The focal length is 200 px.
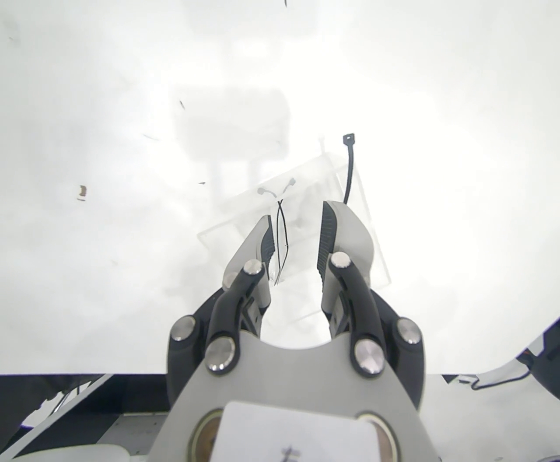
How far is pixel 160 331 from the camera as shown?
0.621ft

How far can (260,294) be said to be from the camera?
8.4cm

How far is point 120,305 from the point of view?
0.563ft

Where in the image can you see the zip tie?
(350,170)

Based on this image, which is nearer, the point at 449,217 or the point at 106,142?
the point at 106,142

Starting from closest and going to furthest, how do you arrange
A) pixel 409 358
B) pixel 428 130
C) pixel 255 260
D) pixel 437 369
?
1. pixel 409 358
2. pixel 255 260
3. pixel 428 130
4. pixel 437 369

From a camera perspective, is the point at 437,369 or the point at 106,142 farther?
the point at 437,369

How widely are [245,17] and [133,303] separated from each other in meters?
0.227

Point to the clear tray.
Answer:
(383,262)

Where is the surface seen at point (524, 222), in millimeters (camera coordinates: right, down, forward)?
(214, 6, 183)

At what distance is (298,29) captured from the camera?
0.107 m

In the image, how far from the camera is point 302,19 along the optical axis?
10.6 cm

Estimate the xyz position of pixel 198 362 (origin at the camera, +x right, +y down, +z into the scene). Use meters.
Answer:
(-0.031, 0.047, 0.062)

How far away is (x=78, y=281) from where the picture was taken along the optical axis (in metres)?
0.157

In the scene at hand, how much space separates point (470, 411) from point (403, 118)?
3132 millimetres

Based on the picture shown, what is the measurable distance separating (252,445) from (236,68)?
0.499 ft

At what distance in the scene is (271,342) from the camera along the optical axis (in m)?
0.213

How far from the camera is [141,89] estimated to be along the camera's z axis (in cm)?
11.0

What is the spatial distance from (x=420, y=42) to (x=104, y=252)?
258mm
